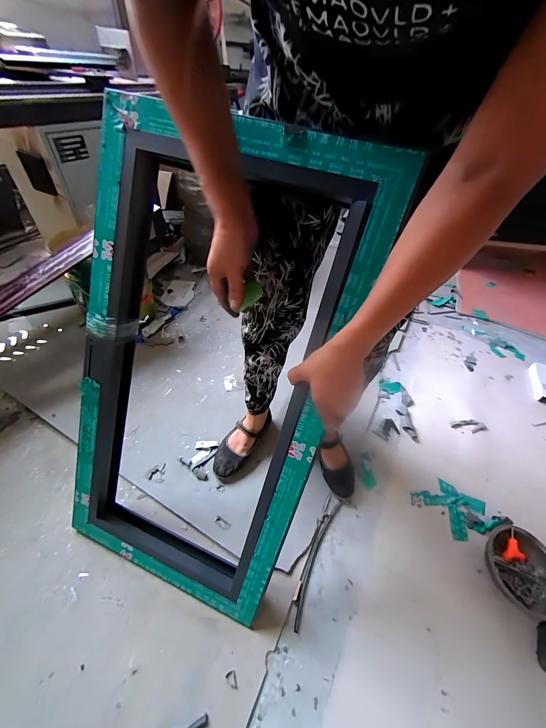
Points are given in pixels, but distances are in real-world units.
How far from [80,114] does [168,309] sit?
2.602 ft

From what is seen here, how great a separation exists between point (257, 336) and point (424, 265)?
0.411 metres

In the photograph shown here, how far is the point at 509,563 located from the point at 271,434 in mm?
697

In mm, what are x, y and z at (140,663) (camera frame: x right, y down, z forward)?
(-256, 583, 562)

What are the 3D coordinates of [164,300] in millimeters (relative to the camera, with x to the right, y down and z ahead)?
(-524, -307, 1406)

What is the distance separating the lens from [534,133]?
0.672 feet

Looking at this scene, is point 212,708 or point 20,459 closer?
point 212,708

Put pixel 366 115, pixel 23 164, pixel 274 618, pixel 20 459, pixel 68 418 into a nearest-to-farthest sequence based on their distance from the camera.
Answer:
pixel 366 115 < pixel 274 618 < pixel 20 459 < pixel 68 418 < pixel 23 164

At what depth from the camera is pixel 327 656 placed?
23.16 inches

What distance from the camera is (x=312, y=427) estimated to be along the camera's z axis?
459 mm

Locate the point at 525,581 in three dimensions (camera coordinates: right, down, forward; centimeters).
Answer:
(61.8, 53.1, 68.2)

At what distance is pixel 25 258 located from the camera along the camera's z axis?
5.124 feet

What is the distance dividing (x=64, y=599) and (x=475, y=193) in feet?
3.211

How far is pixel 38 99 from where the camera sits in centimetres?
106.5

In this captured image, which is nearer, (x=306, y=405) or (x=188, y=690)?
(x=306, y=405)

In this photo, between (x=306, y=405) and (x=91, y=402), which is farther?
(x=91, y=402)

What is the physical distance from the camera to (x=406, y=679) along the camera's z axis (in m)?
0.575

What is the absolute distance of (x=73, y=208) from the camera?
114.6cm

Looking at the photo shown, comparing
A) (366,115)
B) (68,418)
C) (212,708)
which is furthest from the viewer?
(68,418)

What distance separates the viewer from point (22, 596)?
616mm

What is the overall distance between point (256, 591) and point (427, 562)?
453mm

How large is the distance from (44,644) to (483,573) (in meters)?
0.973

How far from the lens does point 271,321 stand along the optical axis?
0.599 metres
